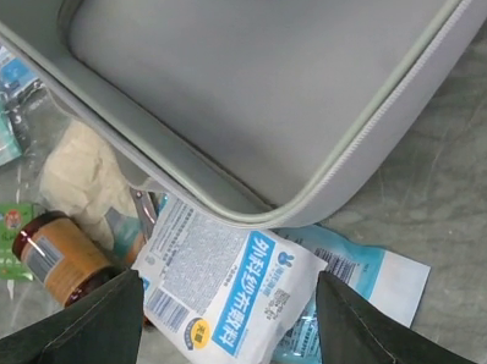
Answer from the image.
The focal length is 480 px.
The approach depth from the fingertips to the small green box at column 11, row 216 is about 14.8 cm.
The gap between the jaw tips and the white packet at column 226, row 290 is about 13.7 cm.
The distance separating the blue packet at column 389, row 279 from the fingertips is 16.1 cm.
The side offset from the fingertips to the small green box works out to 17.0 cm left.
